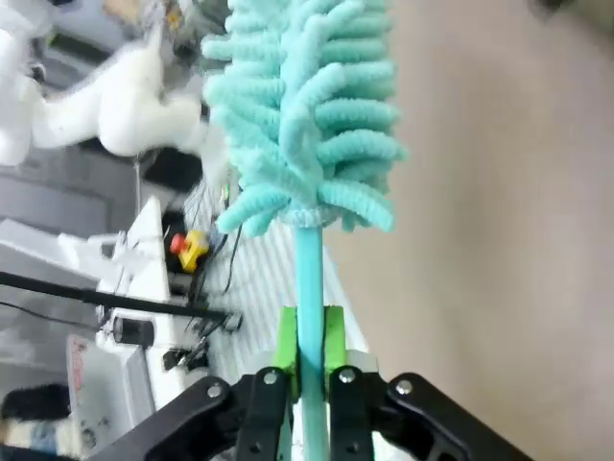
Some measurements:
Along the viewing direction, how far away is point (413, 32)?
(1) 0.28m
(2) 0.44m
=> 2
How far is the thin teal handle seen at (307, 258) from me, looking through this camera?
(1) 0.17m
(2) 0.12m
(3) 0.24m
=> 2
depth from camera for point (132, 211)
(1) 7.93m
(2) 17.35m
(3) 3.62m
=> 3
